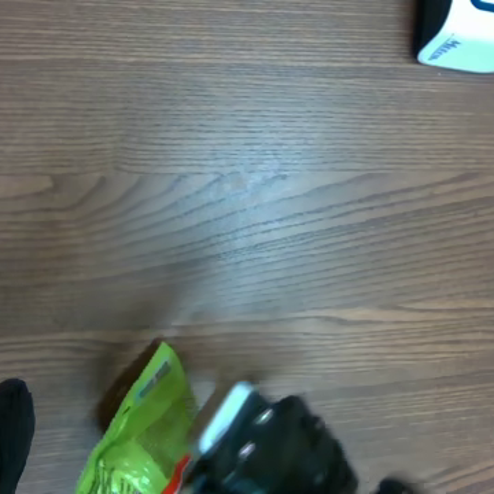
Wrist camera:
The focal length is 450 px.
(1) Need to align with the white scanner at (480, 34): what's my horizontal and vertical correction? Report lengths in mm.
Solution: 172 to the right, then 70 up
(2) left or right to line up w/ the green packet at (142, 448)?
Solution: left
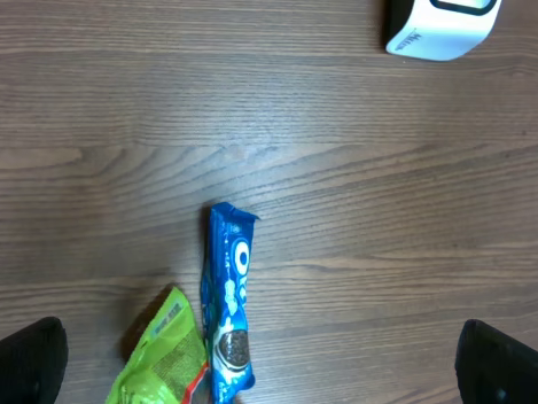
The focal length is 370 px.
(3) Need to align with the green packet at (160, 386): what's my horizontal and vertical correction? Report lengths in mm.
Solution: 79 to the left, then 191 down
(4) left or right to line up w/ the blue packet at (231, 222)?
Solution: left
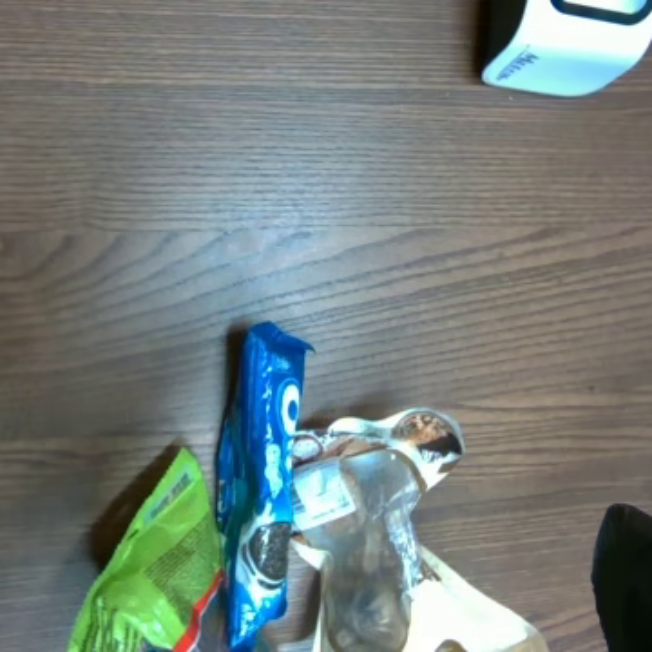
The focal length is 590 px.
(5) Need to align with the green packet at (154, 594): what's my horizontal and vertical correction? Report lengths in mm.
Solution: 65 to the left, then 189 down
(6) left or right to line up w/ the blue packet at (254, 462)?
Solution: left
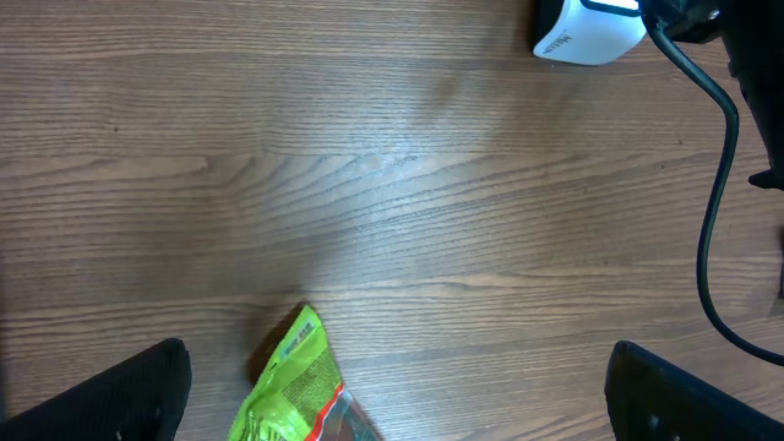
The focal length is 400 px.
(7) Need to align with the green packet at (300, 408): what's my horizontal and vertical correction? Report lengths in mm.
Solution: 72 to the left, then 193 down
